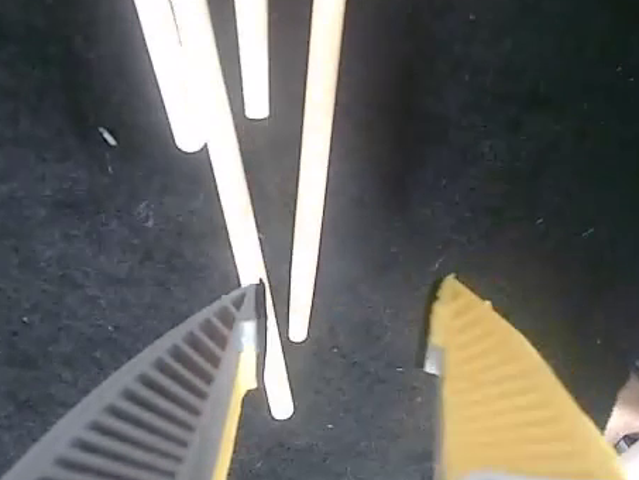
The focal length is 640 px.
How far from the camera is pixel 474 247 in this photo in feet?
0.50

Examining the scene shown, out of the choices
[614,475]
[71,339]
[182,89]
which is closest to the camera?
[614,475]

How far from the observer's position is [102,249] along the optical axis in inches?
5.64

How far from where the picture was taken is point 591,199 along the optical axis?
148 mm

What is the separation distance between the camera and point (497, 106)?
135 mm

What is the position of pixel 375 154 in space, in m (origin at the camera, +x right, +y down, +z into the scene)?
(0.012, -0.019, 0.138)

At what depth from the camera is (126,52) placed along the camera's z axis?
0.12 metres

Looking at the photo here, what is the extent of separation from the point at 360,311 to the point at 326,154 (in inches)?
1.67

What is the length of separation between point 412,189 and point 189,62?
0.06 meters

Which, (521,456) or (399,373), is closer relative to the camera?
(521,456)

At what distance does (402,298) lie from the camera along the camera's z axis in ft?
0.52

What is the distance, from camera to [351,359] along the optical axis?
0.545 feet

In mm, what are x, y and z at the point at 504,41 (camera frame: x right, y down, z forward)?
(37, -40, 128)

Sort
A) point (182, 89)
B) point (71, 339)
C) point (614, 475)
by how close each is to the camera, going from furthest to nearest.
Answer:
point (71, 339)
point (182, 89)
point (614, 475)

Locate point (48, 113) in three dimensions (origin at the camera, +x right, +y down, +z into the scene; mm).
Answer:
(-54, -25, 129)

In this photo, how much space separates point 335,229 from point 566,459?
7.5 cm

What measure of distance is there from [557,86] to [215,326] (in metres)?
0.09

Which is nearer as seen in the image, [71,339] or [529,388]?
[529,388]

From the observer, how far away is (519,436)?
0.289 ft

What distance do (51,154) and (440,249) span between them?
0.289 ft

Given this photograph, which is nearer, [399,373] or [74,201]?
[74,201]

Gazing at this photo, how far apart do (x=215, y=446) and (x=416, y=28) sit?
8.5 cm

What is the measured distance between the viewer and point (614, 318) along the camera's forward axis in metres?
0.17
